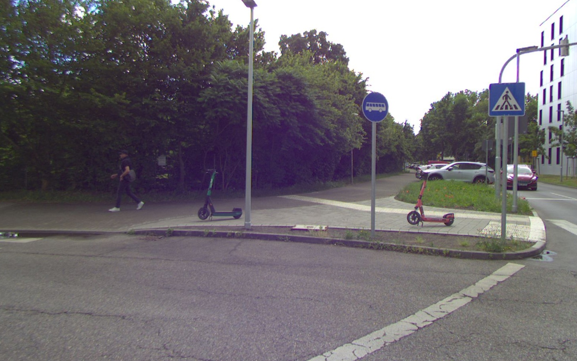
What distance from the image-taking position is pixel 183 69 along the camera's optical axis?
13.6m

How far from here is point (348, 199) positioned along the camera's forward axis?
14205 millimetres

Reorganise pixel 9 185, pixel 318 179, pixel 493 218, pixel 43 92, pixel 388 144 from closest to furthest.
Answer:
1. pixel 493 218
2. pixel 43 92
3. pixel 9 185
4. pixel 318 179
5. pixel 388 144

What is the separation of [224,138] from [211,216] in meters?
6.24

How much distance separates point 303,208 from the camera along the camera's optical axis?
12.0 m

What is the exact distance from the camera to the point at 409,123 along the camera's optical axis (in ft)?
204

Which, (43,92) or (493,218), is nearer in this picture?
(493,218)

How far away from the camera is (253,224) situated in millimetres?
9600

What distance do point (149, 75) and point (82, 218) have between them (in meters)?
6.07

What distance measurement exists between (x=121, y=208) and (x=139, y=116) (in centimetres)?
319

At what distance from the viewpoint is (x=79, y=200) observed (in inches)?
538

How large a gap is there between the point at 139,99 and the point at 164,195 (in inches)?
137

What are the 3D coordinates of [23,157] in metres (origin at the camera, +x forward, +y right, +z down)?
(14.39, -9.66, -0.83)

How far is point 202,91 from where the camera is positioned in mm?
14487

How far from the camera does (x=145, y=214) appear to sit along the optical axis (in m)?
11.2

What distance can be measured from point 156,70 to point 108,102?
195 centimetres

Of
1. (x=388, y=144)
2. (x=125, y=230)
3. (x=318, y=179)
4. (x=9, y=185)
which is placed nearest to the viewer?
(x=125, y=230)

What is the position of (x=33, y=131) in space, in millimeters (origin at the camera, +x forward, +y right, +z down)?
(16699, -10802, -2020)

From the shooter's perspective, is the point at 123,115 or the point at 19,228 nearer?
the point at 19,228

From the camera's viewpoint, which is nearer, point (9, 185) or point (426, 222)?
point (426, 222)

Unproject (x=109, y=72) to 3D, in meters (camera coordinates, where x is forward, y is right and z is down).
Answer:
(16.11, -7.36, -4.27)

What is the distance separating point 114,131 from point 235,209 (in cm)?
685

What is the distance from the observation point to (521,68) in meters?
12.4
